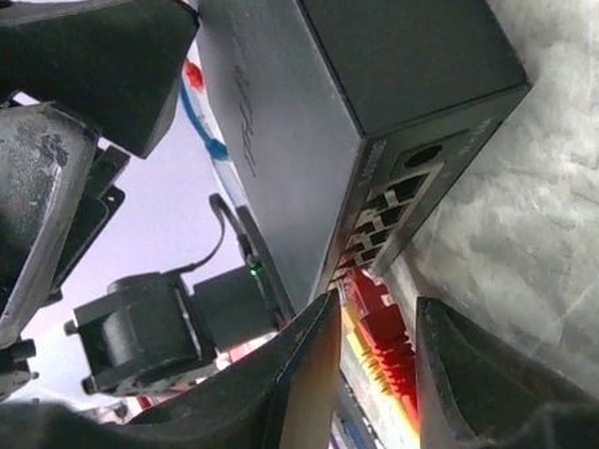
distance to point (129, 135) minus distance to point (98, 39): 2.9 cm
camera-to-point (358, 7) distance: 7.5 cm
Euclidean point (404, 151)–point (356, 206): 1.8 cm
extra depth of point (64, 251) over point (404, 151): 13.3 cm
